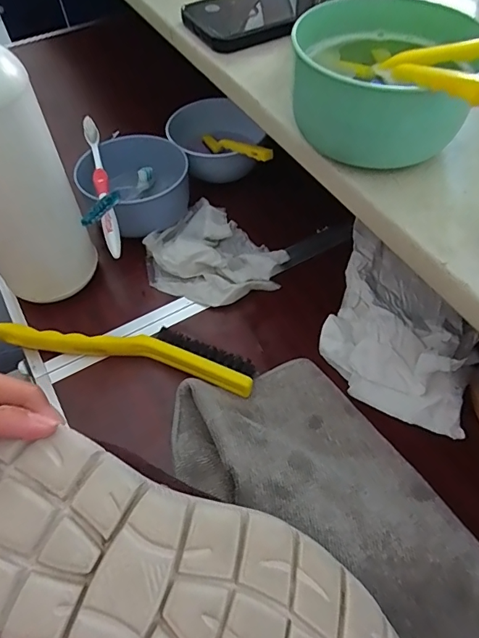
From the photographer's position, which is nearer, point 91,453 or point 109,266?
point 91,453

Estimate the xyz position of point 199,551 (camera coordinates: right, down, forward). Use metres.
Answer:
(-0.019, 0.110, 0.209)

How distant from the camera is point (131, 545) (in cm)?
20.6

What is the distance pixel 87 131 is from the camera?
449mm

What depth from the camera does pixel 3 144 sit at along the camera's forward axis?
278mm

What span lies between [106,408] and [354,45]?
31.8 centimetres

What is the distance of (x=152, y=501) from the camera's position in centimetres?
21.5

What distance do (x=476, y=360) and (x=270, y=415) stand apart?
0.179 meters

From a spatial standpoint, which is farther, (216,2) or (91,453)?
(216,2)

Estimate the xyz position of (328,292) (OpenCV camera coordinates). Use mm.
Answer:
(83, -25, 413)

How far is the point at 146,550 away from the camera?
0.205 metres

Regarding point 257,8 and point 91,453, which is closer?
point 91,453

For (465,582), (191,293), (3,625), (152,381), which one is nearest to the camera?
(3,625)

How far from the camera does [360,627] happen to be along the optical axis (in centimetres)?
21.4

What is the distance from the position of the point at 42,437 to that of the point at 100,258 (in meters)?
0.251

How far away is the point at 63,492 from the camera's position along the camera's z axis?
212 millimetres

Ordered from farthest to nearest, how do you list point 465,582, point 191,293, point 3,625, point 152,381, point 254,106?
point 191,293 → point 152,381 → point 254,106 → point 465,582 → point 3,625

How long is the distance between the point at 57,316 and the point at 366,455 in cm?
30.5

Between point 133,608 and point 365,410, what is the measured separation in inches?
8.82

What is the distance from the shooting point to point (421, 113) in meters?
0.239

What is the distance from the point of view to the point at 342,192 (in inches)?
10.62

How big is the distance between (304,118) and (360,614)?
27.7 cm

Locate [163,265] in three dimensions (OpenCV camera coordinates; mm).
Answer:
(-70, -50, 411)
